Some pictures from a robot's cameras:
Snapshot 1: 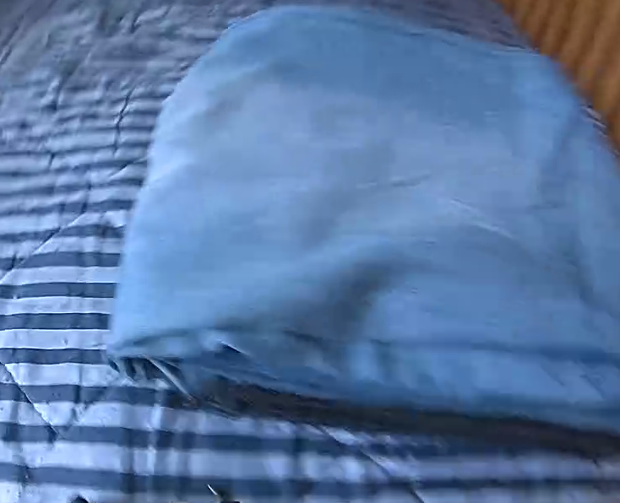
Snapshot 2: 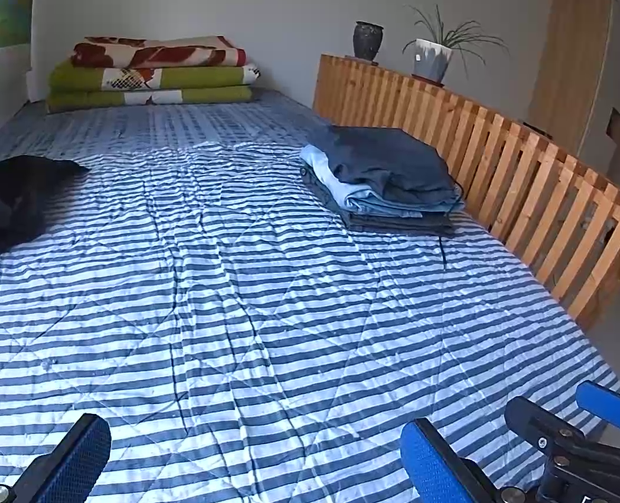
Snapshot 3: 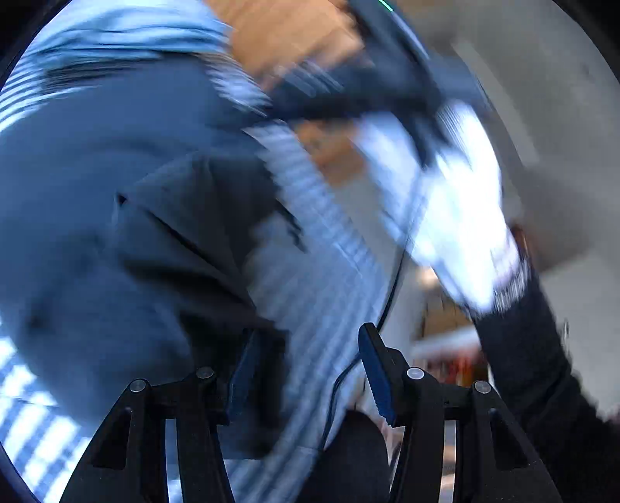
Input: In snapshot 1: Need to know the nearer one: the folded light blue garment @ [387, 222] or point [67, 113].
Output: the folded light blue garment @ [387, 222]
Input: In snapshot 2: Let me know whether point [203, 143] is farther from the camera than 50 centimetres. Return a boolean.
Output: true
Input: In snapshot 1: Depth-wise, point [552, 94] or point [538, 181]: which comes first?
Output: point [538, 181]
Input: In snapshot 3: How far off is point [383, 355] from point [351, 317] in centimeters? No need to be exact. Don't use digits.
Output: twenty-three centimetres
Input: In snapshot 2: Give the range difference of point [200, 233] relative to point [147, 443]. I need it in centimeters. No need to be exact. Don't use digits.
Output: twenty-eight centimetres
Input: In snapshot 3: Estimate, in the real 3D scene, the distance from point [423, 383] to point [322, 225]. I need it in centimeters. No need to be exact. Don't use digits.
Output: twenty-nine centimetres
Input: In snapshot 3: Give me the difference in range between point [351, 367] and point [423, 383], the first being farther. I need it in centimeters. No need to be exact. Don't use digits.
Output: twenty-one centimetres
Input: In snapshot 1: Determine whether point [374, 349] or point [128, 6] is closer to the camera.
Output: point [374, 349]
